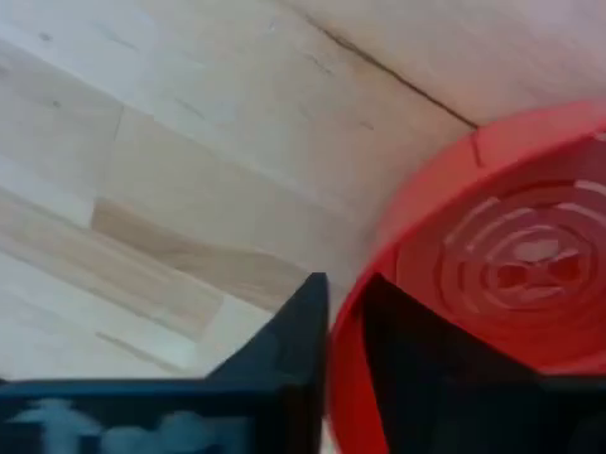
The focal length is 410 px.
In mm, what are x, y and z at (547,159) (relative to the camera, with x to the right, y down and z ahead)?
(58, -16, 95)

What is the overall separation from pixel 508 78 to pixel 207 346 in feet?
0.42

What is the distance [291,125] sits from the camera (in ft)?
0.34

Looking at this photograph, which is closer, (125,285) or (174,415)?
(174,415)

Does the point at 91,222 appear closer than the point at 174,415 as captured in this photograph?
No

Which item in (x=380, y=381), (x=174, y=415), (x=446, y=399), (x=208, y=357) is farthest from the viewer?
(x=208, y=357)

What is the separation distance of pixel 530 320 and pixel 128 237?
125 mm

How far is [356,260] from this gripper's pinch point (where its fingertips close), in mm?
17

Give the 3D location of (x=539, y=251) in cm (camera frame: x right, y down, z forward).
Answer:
(6.3, 0.7, 10.7)

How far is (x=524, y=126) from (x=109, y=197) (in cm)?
11.4

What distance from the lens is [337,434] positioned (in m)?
0.11

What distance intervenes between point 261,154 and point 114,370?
0.12 m

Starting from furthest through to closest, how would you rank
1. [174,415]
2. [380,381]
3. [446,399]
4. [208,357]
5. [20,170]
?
[208,357]
[20,170]
[380,381]
[446,399]
[174,415]

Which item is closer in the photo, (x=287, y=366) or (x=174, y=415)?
(x=174, y=415)

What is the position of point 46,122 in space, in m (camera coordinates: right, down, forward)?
(-0.070, -0.028, 0.113)

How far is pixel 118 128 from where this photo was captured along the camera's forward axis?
0.11 metres

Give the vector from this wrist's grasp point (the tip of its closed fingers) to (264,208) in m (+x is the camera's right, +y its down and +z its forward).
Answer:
(-0.024, -0.023, 0.010)

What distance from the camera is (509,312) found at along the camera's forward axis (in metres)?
0.12

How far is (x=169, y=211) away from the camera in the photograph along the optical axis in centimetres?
12.3

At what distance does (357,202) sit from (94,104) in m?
0.07

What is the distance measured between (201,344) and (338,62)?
11.0 cm

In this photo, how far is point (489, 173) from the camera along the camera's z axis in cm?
9.1

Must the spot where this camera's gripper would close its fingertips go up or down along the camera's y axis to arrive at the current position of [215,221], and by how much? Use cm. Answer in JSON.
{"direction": "up", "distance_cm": 2.0}

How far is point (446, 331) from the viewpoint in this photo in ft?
0.24

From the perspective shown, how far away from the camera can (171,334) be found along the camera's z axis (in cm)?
15.1

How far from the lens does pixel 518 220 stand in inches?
4.07

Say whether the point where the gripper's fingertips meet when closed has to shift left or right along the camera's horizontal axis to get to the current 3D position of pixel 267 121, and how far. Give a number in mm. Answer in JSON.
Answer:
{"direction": "left", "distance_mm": 22}
